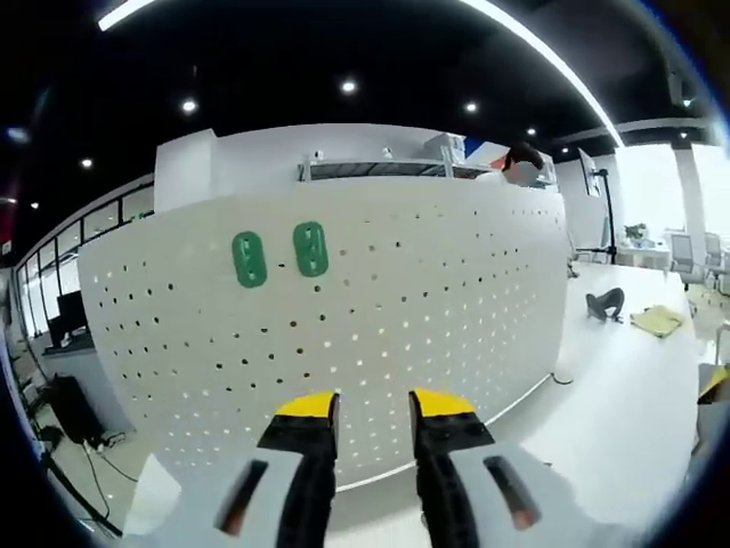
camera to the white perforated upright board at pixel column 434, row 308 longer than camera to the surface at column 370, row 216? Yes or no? yes
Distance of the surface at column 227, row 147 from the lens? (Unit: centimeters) 206.0
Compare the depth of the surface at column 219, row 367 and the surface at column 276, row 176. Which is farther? surface at column 276, row 176
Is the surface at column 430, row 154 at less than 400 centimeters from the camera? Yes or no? yes
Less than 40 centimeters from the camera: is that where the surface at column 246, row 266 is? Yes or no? yes
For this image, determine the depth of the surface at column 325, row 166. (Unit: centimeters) 197.3
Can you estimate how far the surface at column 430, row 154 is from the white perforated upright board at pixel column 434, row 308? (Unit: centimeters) 296.7
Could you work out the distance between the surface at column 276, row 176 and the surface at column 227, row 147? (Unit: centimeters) 72.8
